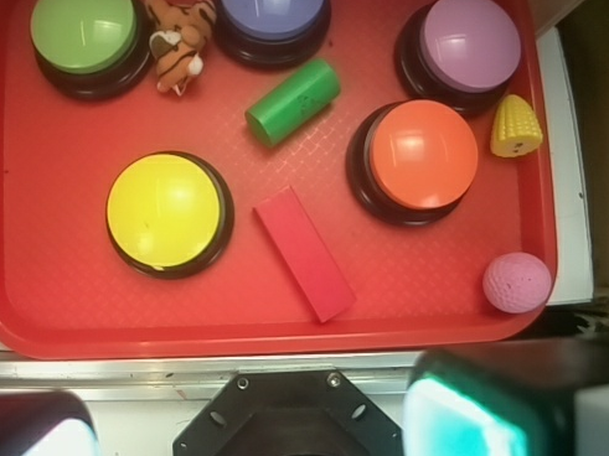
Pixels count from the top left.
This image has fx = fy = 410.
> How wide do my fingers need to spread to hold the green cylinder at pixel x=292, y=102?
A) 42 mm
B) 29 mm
B
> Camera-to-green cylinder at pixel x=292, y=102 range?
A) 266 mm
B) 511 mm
A
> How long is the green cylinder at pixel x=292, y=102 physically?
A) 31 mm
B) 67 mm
B
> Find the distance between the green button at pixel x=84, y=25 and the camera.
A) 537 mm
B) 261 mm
B
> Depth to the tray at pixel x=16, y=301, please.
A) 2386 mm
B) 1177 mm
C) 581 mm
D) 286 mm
D
